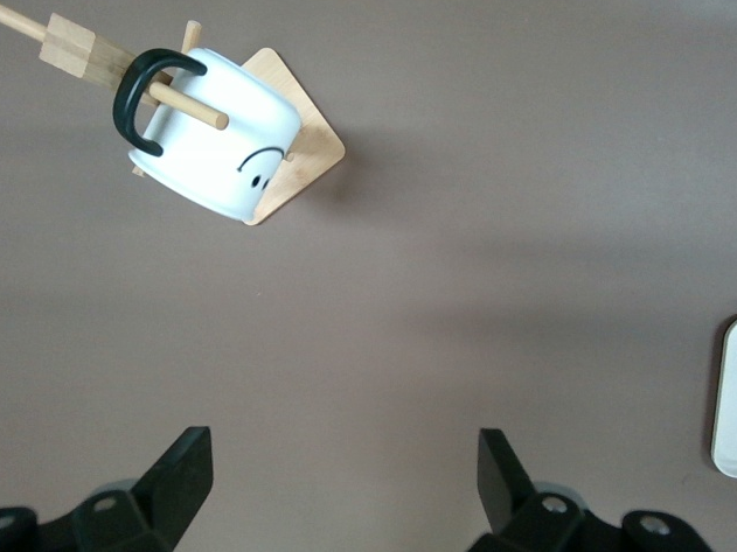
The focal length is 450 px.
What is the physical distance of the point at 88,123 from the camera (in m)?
0.591

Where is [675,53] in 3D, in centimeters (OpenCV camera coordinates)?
(36.0, -26.2, 52.5)

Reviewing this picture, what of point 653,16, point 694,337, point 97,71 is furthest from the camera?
point 694,337

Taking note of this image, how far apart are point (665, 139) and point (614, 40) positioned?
0.132 m

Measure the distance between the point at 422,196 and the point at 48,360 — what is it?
1.883 ft

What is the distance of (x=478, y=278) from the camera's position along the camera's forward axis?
1.908 feet

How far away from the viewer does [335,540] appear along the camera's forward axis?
0.653 meters

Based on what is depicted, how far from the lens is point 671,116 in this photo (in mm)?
535

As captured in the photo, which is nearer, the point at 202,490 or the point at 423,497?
the point at 202,490

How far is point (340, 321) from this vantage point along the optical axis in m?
0.604

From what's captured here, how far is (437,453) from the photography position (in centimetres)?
62.1

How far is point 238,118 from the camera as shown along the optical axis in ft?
0.922

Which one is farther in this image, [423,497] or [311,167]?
[423,497]

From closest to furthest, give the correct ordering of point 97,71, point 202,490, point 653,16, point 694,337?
1. point 202,490
2. point 97,71
3. point 653,16
4. point 694,337

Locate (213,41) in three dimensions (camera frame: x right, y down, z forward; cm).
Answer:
(-19.3, -29.2, 56.4)

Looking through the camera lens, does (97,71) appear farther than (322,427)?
No

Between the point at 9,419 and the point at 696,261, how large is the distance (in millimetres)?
971

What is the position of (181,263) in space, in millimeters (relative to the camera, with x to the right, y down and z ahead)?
(-251, -17, 609)

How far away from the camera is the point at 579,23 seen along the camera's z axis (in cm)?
52.8

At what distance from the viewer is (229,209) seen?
0.306 meters

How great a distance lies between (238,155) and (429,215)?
32.6 centimetres

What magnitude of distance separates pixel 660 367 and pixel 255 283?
1.784 feet

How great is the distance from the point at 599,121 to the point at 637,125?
1.76 inches
